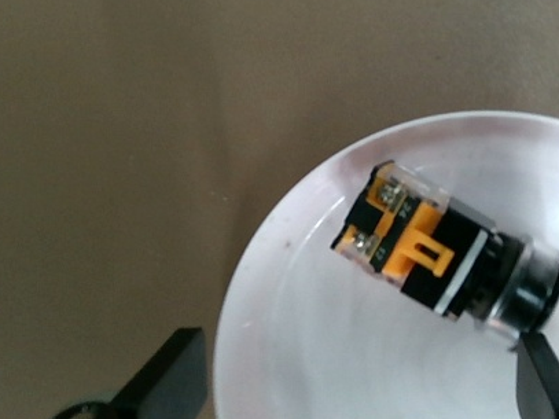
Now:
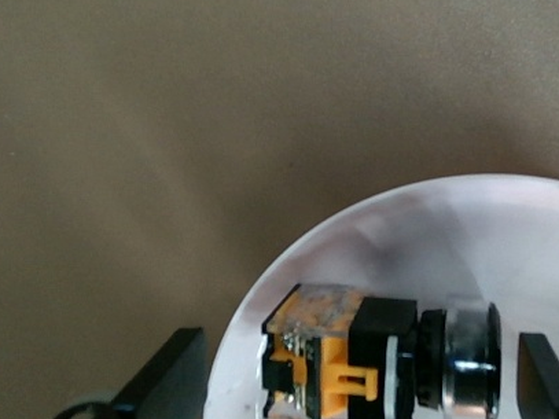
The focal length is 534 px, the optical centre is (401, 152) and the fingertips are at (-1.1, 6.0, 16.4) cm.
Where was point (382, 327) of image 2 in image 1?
[475, 219]
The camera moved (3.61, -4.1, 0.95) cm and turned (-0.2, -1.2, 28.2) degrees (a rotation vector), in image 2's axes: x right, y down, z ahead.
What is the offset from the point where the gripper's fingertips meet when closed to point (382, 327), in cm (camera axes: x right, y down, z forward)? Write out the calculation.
Same point in image 1: (475, 219)
Lens distortion: small
Corrected for the turn = (475, 219) rotated by (0.2, 1.2, -28.2) degrees = (509, 172)
Shift in y = 172 − 327 = -155 px
Pixels from centre = 172 − 152 = 20 px
Depth = (focal length × move down − pixels from centre × move ahead) ÷ shift = (534 × (-4.1) − 20 × 0.95) ÷ (-155) = (-2189.4 − 19) ÷ (-155) = -2208.4 ÷ (-155) = 14.2 cm
Right of the camera = (x − centre x) × depth ÷ focal length = (382 − 401) × 14.2 ÷ 534 = -0.5 cm
Down from the camera = (y − centre y) × depth ÷ focal length = (327 − 152) × 14.2 ÷ 534 = 4.7 cm
Offset = (right, down, depth) − fingertips = (-0.5, 4.7, 14.2) − (-1.1, 6.0, 16.4) = (0.6, -1.3, -2.2) cm
Is that point where the fingertips would close? maybe
